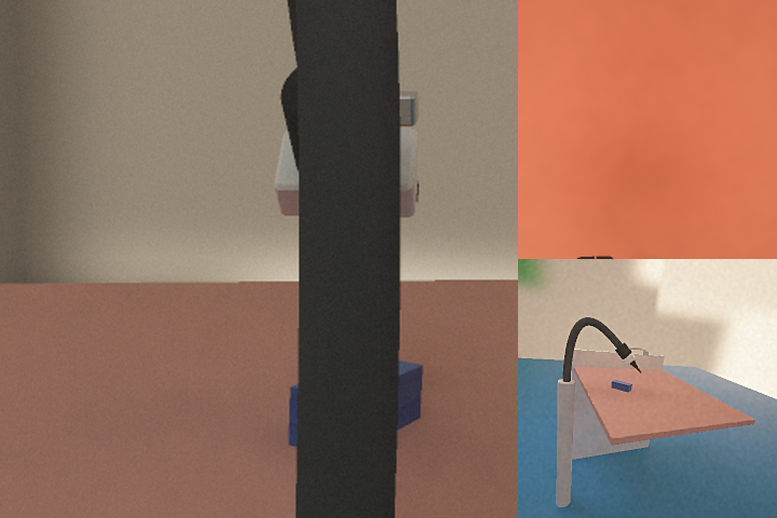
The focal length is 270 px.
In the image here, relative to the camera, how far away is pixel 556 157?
21.1 cm

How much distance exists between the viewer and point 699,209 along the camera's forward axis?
21.2 centimetres

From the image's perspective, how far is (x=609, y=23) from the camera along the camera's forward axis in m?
0.26

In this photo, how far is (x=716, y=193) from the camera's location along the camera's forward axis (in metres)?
0.22

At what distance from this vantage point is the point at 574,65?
0.798 ft

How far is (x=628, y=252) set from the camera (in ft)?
0.63
